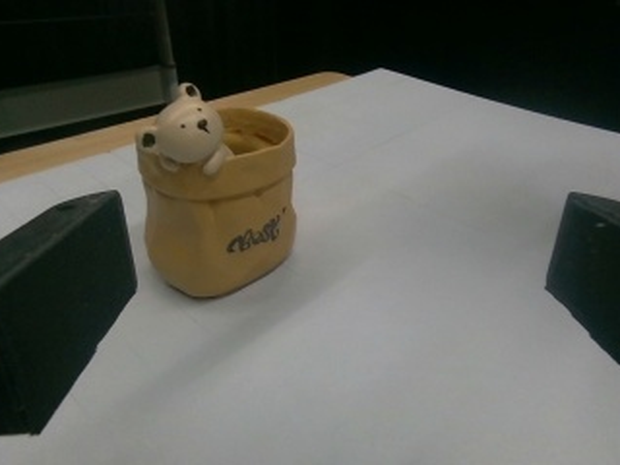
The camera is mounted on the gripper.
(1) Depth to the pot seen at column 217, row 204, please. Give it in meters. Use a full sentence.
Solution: The pot seen at column 217, row 204 has a depth from the camera of 0.194 m.
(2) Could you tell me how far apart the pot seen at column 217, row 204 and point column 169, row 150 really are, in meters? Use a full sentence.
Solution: The Euclidean distance from the pot seen at column 217, row 204 to point column 169, row 150 measures 0.035 m.
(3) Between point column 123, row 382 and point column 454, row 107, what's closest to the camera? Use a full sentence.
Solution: For point column 123, row 382 versus point column 454, row 107, closer to the camera is point column 123, row 382.
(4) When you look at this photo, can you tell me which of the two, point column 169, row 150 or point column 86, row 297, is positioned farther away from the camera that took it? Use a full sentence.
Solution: From the camera's viewpoint, the farther of point column 169, row 150 and point column 86, row 297 is point column 169, row 150.
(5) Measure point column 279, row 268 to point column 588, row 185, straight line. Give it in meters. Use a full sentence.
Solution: The straight-line distance between point column 279, row 268 and point column 588, row 185 is 0.280 m.
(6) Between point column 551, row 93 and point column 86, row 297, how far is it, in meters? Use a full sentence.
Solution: The distance of point column 86, row 297 from point column 551, row 93 is about 1.161 m.
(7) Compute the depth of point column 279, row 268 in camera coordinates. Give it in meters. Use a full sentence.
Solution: The estimated depth of point column 279, row 268 from the camera is 0.247 m.
